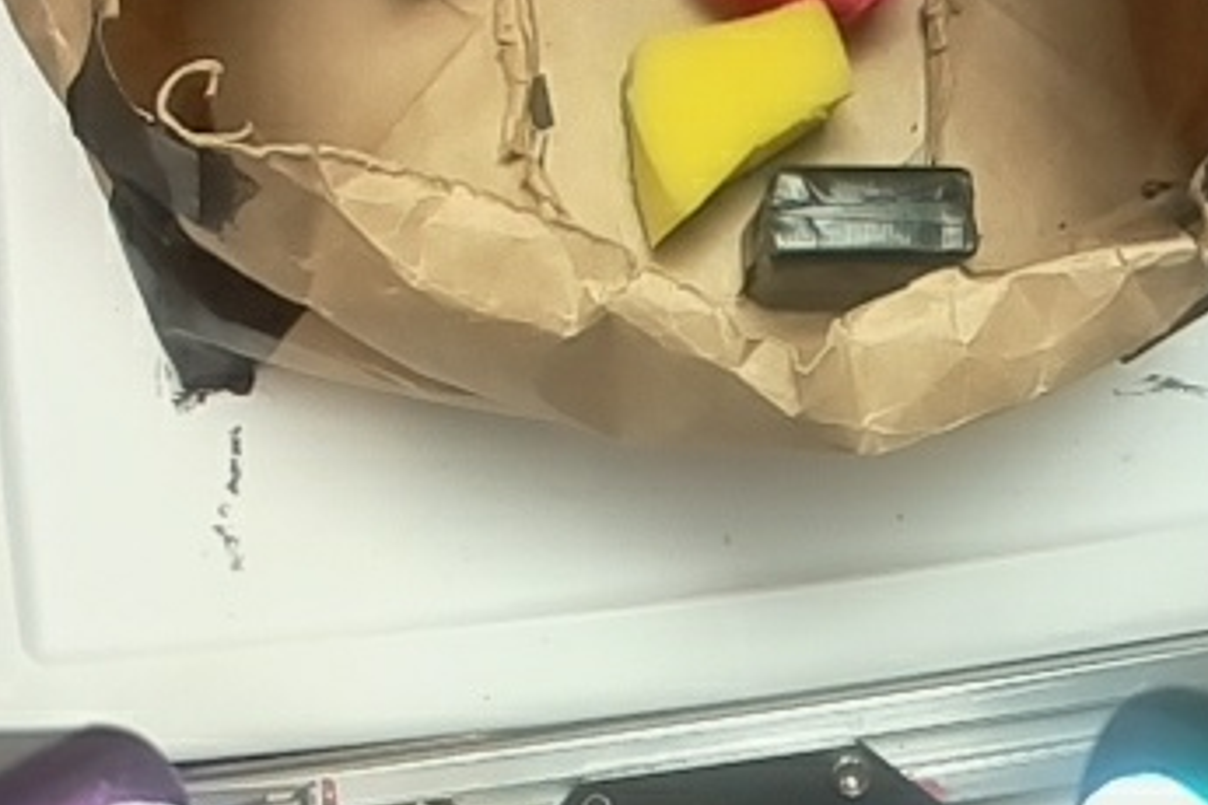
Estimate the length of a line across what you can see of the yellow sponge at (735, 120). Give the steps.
Actual span ≈ 5.4 cm
Endpoints: (633, 146), (847, 93)
Span in pixels = sqrt((847 - 633)^2 + (146 - 93)^2) = 220 px
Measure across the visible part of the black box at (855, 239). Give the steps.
Actual span ≈ 5.2 cm
Endpoints: (742, 243), (973, 236)
Span in pixels = sqrt((973 - 742)^2 + (243 - 236)^2) = 231 px
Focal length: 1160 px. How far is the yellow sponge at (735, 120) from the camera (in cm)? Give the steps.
Depth = focal length * actual span / span in pixels = 1160 * 5.4 / 220 = 28.5 cm
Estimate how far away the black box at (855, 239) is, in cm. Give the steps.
Depth = focal length * actual span / span in pixels = 1160 * 5.2 / 231 = 26.1 cm
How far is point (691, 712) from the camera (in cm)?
28.2
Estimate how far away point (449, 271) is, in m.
0.185
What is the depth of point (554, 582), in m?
0.285
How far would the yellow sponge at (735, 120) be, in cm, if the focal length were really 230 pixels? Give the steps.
Depth = focal length * actual span / span in pixels = 230 * 5.4 / 220 = 5.6 cm
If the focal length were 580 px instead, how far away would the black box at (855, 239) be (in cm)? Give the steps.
Depth = focal length * actual span / span in pixels = 580 * 5.2 / 231 = 13.1 cm
